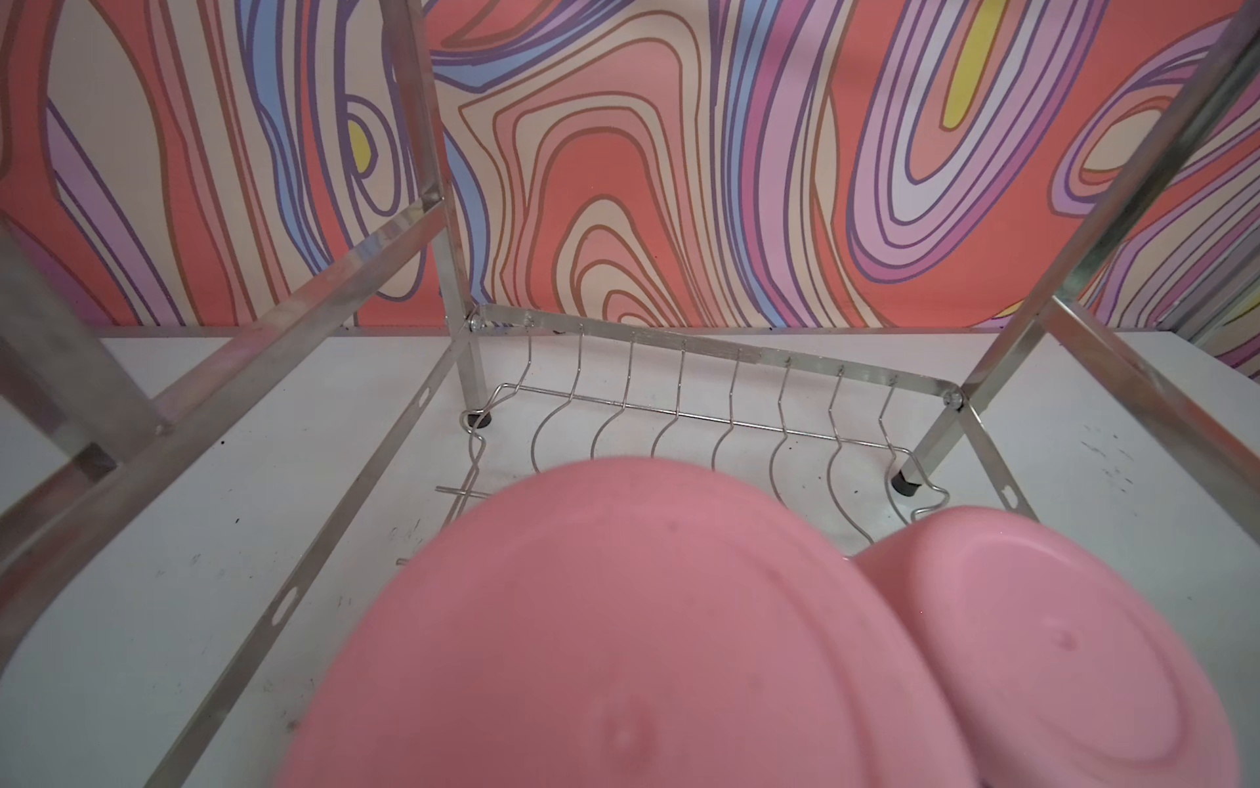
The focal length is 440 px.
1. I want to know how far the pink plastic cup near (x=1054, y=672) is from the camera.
8.5 centimeters.
